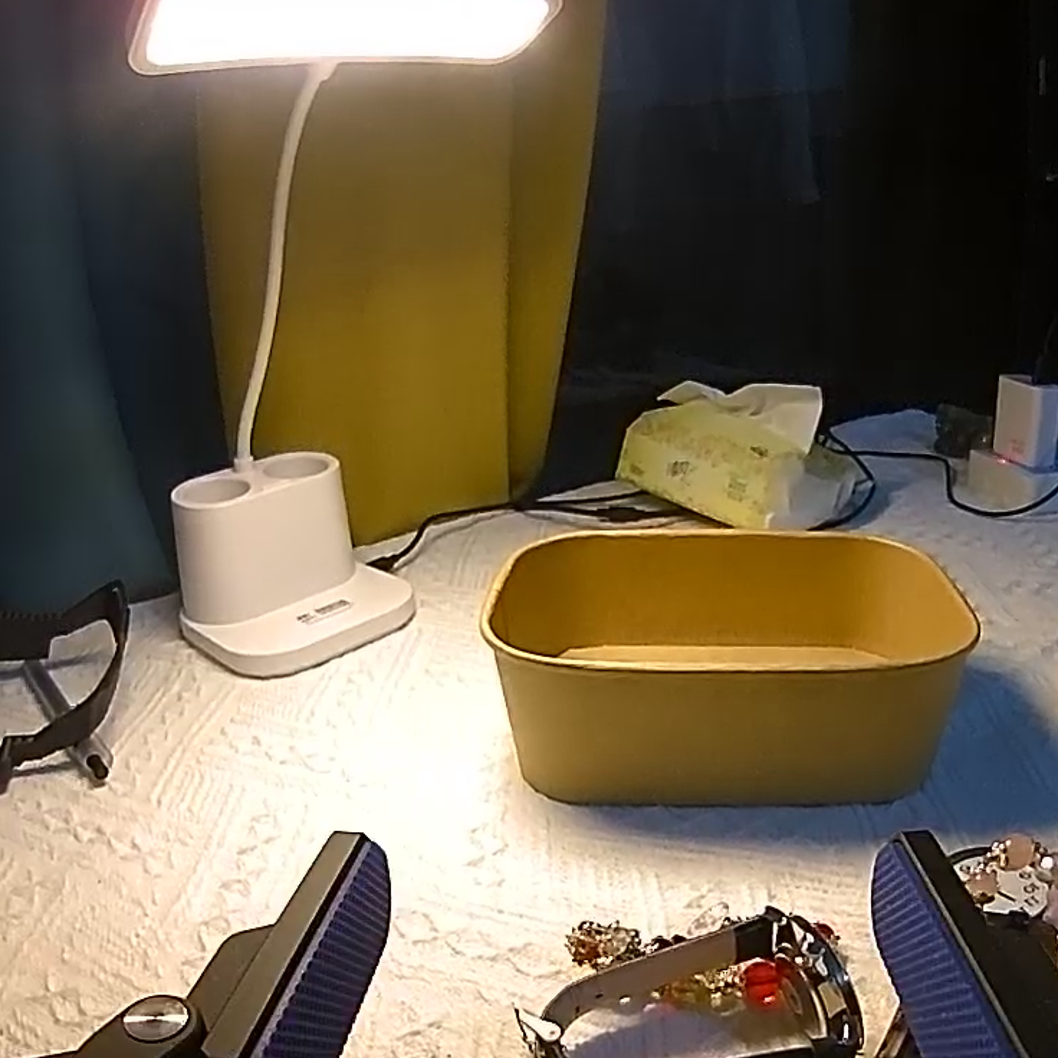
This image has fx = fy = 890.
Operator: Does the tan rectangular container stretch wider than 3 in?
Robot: yes
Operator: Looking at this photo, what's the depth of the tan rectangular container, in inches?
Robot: 14.6
